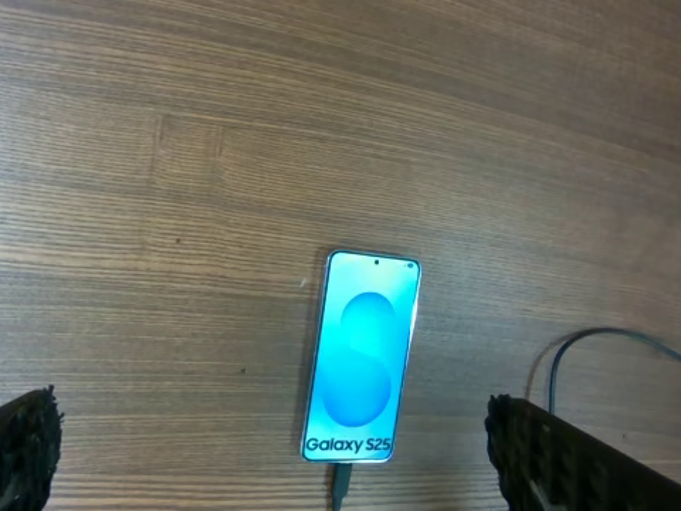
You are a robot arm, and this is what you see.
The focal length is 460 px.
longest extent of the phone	0.145 m.
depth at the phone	0.313 m.
